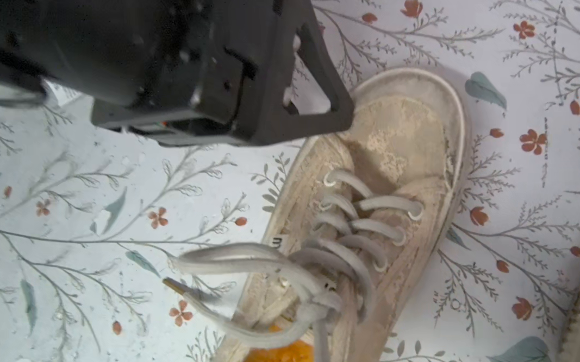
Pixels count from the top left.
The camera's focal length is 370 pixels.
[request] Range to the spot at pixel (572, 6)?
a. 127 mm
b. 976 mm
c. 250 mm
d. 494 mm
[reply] c
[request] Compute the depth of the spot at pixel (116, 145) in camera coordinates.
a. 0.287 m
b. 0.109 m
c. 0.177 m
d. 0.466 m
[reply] a
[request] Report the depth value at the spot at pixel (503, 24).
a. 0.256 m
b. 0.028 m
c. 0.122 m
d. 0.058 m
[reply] a
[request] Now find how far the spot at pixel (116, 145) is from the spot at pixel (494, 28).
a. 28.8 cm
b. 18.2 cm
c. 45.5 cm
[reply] a
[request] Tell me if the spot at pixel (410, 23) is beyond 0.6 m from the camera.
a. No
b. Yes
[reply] a
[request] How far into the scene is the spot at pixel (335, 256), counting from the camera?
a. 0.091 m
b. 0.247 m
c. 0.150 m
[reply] c
